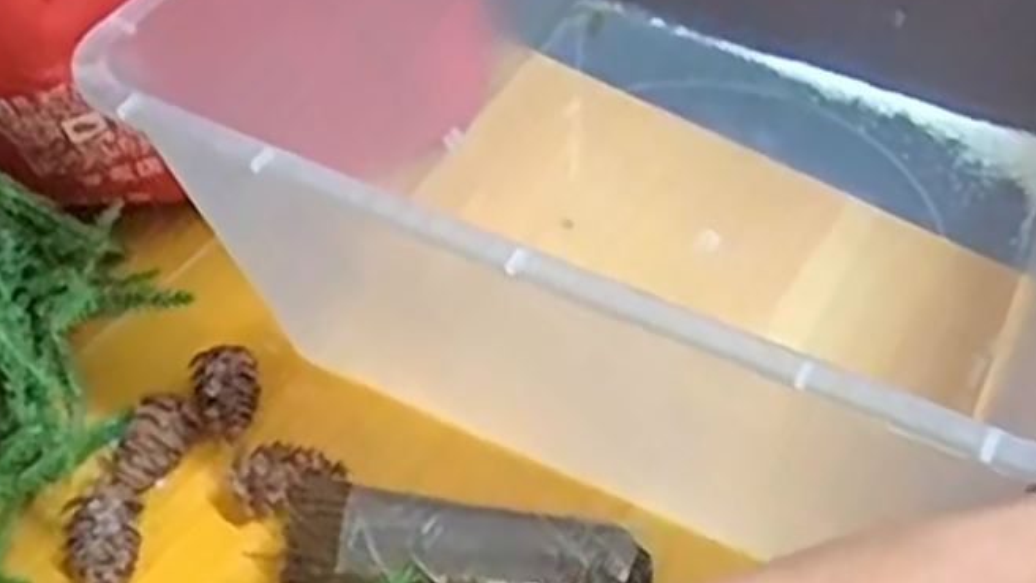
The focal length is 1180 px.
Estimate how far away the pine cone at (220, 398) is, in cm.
40.8
